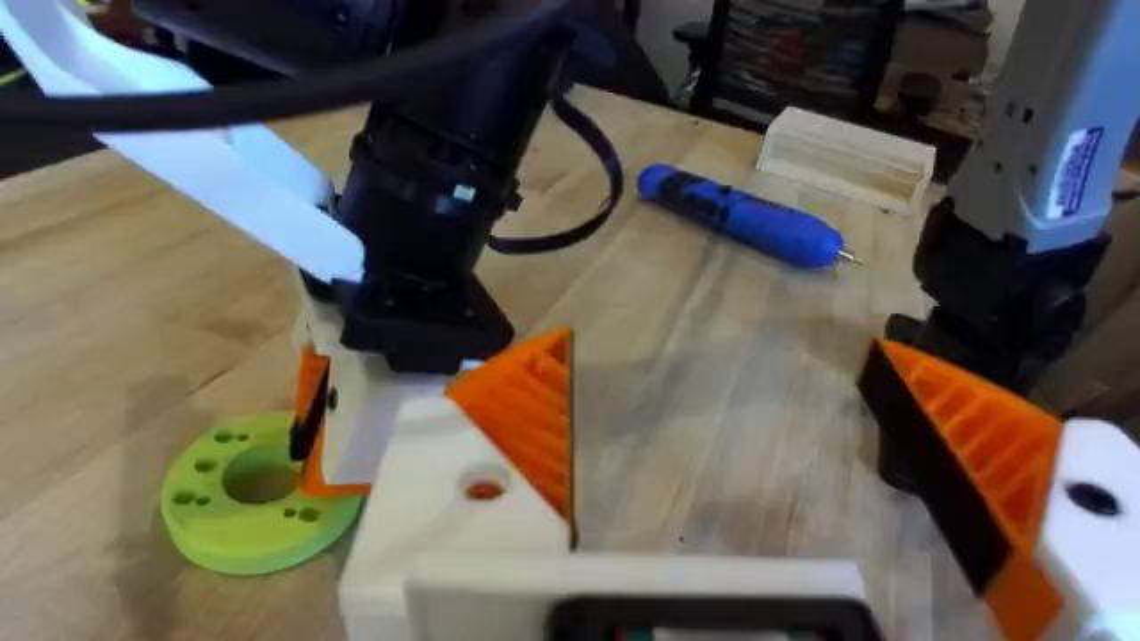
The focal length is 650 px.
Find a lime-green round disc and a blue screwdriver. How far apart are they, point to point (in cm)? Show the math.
Lime-green round disc: at (239, 536), depth: about 28.2 cm
Blue screwdriver: at (773, 228), depth: about 57.9 cm
Difference across the image: about 37.3 cm
Depth difference = 57.9 - 28.2 = 29.7 cm
Straight-line distance = sqrt(difference across the image^2 + depth difference^2) = sqrt(37.3^2 + 29.7^2) = 47.7 cm
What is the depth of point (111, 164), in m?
0.56
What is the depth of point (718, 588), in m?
0.09
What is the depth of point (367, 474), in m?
0.25
